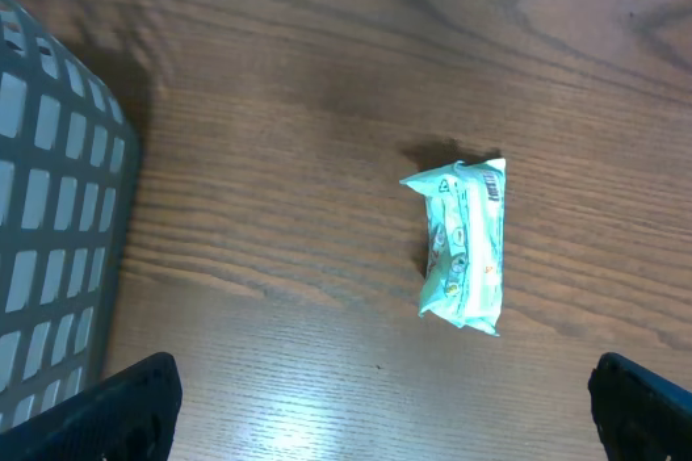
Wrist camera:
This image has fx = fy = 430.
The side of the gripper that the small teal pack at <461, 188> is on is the right.
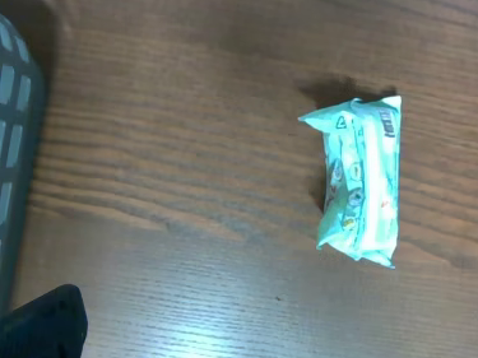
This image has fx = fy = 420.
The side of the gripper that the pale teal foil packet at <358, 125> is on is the right.
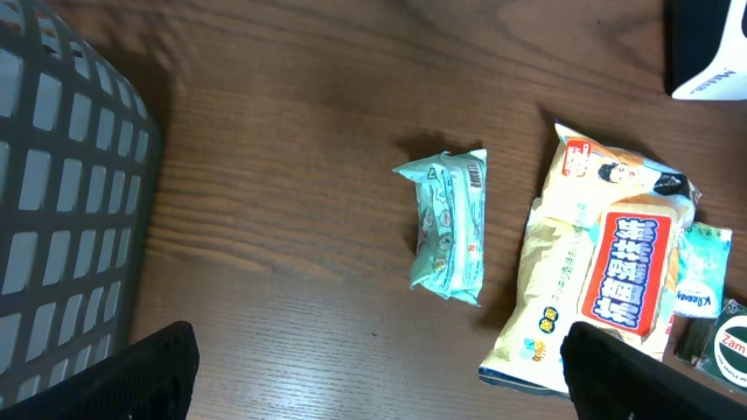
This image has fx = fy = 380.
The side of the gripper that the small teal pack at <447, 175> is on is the right.
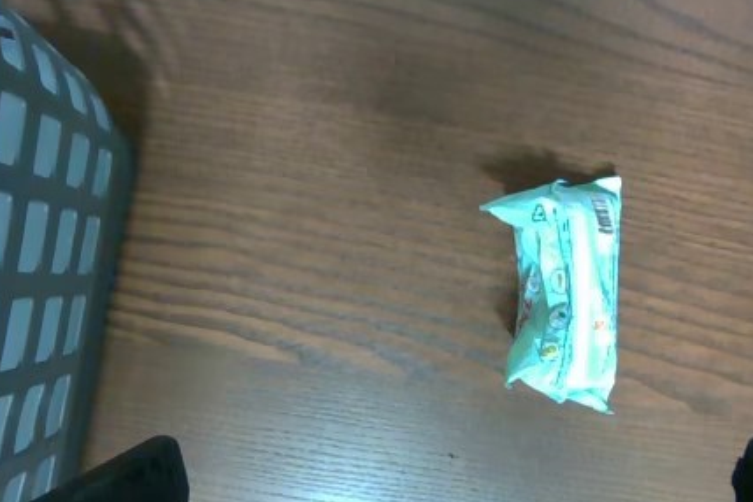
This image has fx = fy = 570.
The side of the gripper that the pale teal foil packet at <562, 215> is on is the right.
